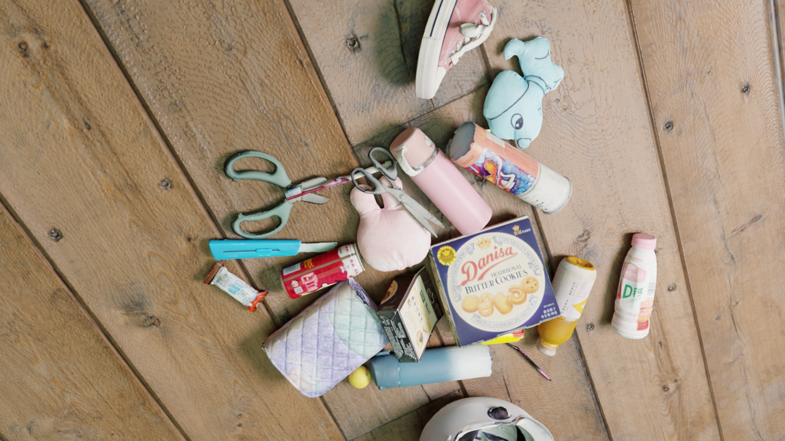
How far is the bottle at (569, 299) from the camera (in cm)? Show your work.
Edge pixels: (582, 259), (544, 354)
True span ≈ 19.0 cm
Span in pixels = sqrt((582 - 544)^2 + (354 - 259)^2) = 102 px
Focal length ≈ 560 px
Depth = focal length * true span / span in pixels = 560 * 19.0 / 102 = 104.3 cm
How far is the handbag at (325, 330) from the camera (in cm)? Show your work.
Edge pixels: (283, 376), (375, 304)
True span ≈ 20.1 cm
Span in pixels = sqrt((375 - 283)^2 + (376 - 304)^2) = 117 px
Depth = focal length * true span / span in pixels = 560 * 20.1 / 117 = 96.2 cm
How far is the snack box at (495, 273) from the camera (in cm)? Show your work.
Edge pixels: (440, 299), (545, 265)
True span ≈ 18.8 cm
Span in pixels = sqrt((545 - 440)^2 + (299 - 265)^2) = 110 px
Depth = focal length * true span / span in pixels = 560 * 18.8 / 110 = 95.7 cm
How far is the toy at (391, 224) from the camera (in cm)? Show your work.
Edge pixels: (351, 189), (422, 261)
True span ≈ 16.6 cm
Span in pixels = sqrt((422 - 351)^2 + (261 - 189)^2) = 101 px
Depth = focal length * true span / span in pixels = 560 * 16.6 / 101 = 92.0 cm
